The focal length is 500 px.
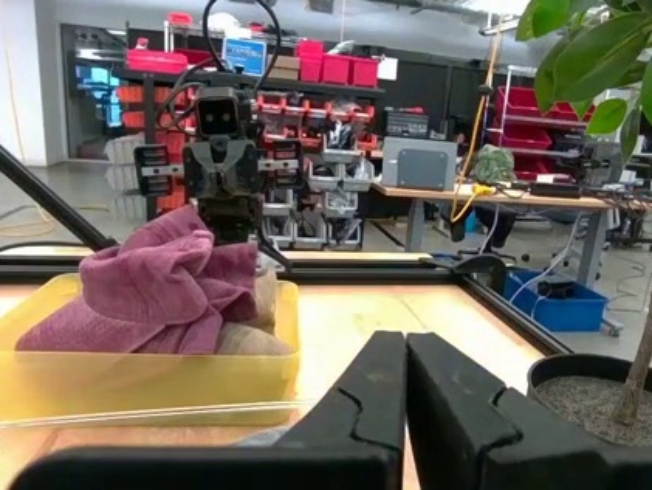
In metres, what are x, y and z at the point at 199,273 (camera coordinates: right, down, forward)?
(-0.107, 0.025, 0.430)

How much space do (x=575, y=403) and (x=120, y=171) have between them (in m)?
2.463

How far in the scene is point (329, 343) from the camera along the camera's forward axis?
567 mm

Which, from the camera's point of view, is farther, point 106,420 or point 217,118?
point 217,118

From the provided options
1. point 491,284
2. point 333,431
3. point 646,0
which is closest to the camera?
point 333,431

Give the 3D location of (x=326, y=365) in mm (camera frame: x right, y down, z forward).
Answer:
(1, 124, 514)

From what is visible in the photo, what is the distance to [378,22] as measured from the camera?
178.73 inches

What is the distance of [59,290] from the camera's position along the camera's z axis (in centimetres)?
50.7

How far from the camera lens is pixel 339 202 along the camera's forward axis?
87.57 inches

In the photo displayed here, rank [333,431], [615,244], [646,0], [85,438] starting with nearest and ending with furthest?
1. [333,431]
2. [646,0]
3. [85,438]
4. [615,244]

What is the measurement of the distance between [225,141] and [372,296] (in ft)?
1.013

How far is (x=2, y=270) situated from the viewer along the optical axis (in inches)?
26.77

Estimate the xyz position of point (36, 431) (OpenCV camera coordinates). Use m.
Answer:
(-0.217, 0.141, 0.382)

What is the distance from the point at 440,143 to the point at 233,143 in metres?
1.847

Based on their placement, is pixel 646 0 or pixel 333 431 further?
pixel 646 0

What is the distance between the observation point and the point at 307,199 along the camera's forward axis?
7.804 ft

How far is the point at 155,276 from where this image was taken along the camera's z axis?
0.390 metres

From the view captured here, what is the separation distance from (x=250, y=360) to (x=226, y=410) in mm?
49

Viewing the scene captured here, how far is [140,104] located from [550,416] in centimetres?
265.9

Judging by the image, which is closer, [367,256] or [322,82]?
[367,256]

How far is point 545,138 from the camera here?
3989mm

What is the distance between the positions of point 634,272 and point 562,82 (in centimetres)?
393.5

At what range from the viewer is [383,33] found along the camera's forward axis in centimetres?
455.8
